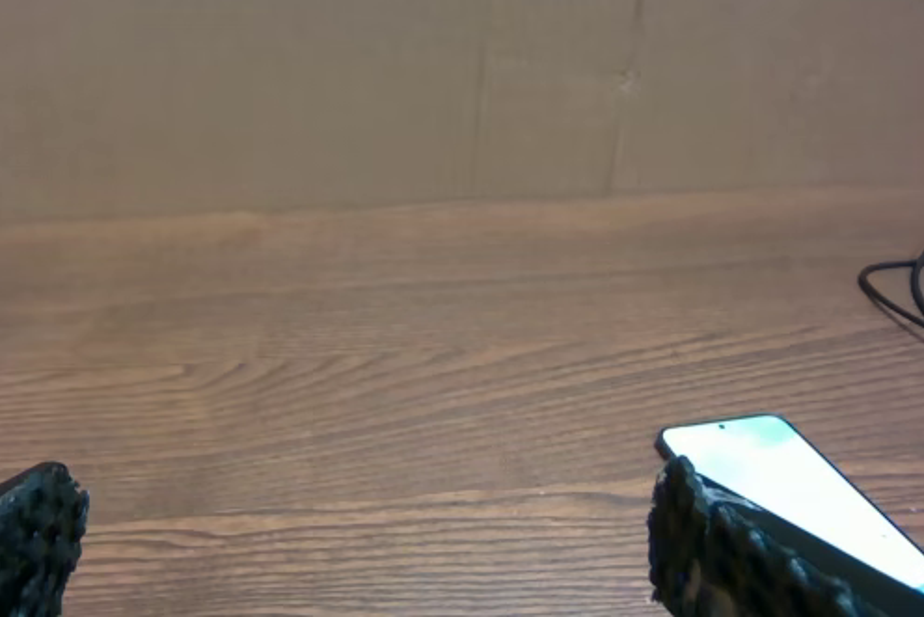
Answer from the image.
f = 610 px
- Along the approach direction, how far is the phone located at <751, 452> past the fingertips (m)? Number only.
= 0.174
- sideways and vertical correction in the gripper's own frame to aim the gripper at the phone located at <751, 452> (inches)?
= 7.8 right, 5.8 down
